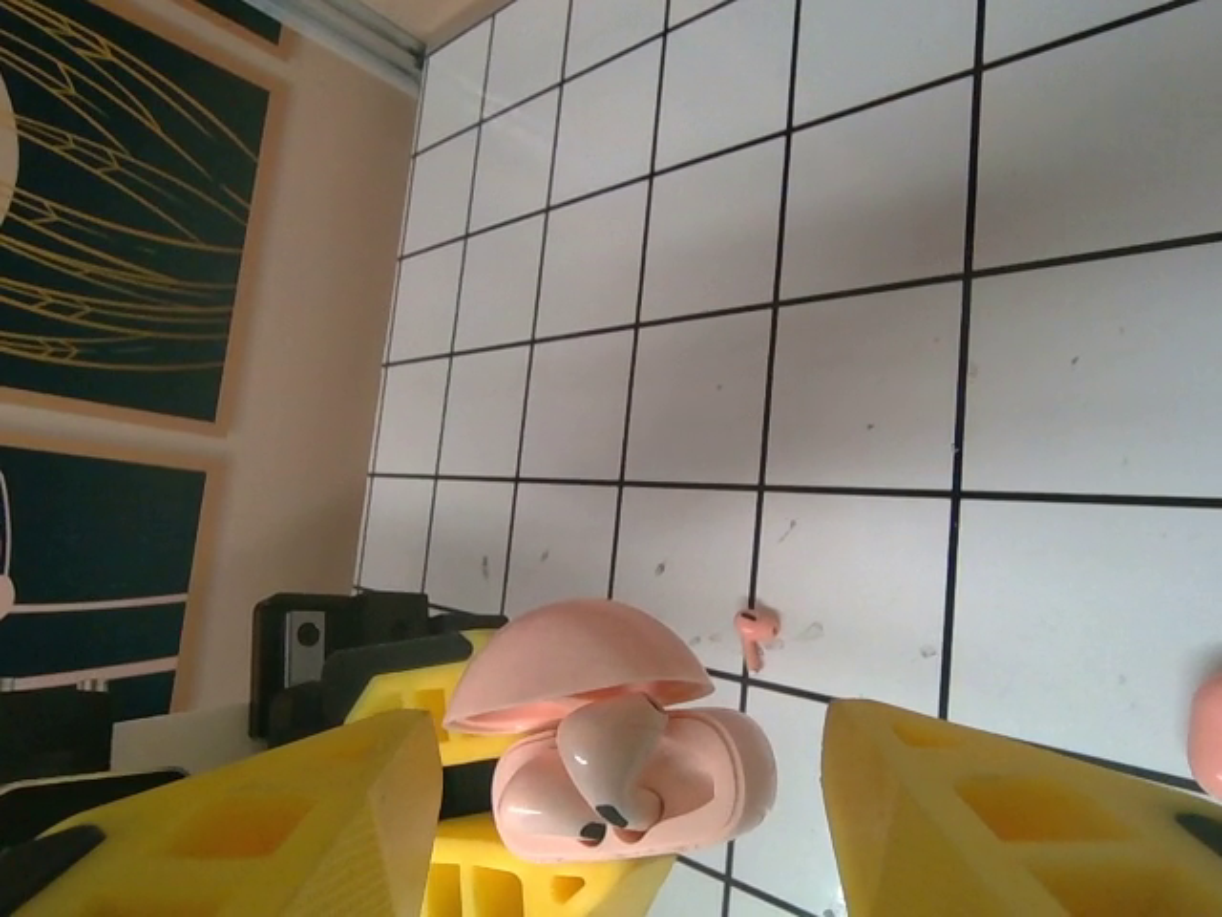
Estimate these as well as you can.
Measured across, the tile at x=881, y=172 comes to 4 inches.
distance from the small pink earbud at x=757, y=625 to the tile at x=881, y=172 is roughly 9 inches
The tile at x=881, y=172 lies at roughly 15 inches from the camera.
